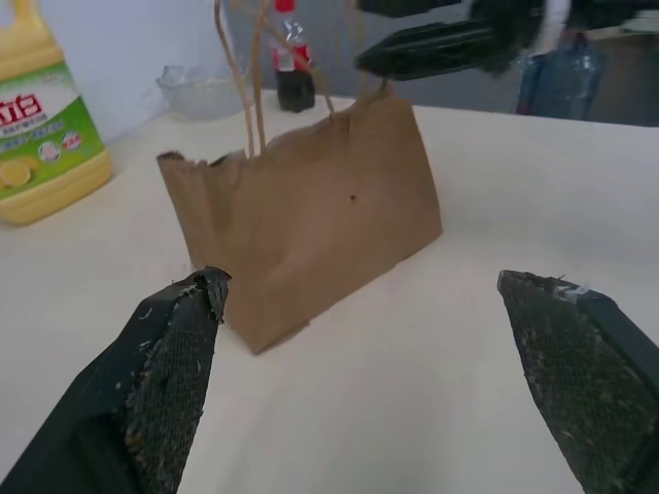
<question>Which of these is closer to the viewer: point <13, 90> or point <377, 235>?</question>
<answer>Pretty sure it's point <377, 235>.</answer>
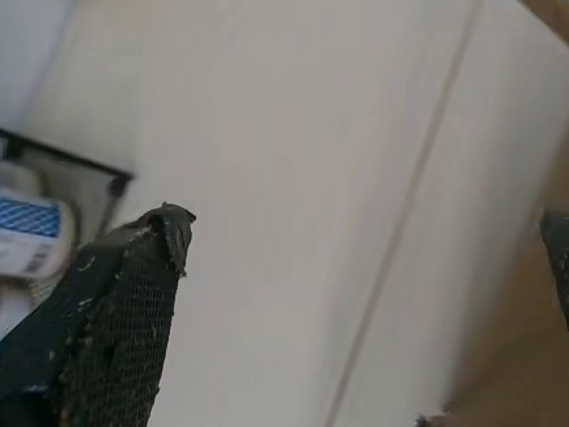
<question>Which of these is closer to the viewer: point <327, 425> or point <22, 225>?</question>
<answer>Pretty sure it's point <327, 425>.</answer>
